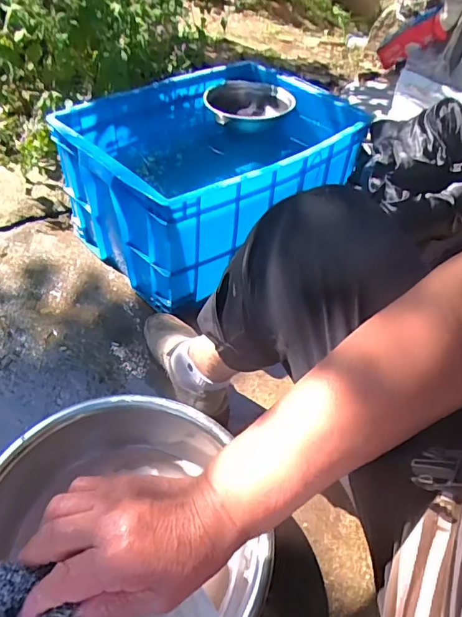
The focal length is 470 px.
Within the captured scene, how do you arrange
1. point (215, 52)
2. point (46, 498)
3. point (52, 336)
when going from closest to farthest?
point (46, 498)
point (52, 336)
point (215, 52)

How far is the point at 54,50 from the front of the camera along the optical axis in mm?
1252

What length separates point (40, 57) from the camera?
4.431 feet

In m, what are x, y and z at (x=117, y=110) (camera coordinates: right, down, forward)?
(-0.267, -0.469, 1.112)

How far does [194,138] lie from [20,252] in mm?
515

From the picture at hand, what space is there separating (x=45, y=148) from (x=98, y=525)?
1152 mm

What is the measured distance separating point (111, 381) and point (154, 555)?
626 millimetres

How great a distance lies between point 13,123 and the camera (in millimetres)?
1558

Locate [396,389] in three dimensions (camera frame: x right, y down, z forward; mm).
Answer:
(117, 57, 331)

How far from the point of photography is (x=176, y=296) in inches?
38.46

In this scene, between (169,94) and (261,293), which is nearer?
(261,293)

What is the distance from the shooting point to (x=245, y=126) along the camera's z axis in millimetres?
1132

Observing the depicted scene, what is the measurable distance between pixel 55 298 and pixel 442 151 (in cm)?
86.8

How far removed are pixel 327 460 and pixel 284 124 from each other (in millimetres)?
999

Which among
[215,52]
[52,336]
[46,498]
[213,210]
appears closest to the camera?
[46,498]

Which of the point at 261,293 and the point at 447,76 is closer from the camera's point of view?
the point at 261,293

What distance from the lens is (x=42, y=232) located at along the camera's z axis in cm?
121.4

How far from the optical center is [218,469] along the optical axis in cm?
35.9

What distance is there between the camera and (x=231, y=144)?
1164mm

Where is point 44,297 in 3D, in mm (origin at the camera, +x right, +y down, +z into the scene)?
(-419, -24, 1055)

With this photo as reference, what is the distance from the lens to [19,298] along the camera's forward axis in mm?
1044

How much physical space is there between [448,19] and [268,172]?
52.96 inches

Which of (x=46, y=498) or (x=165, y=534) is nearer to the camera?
(x=165, y=534)
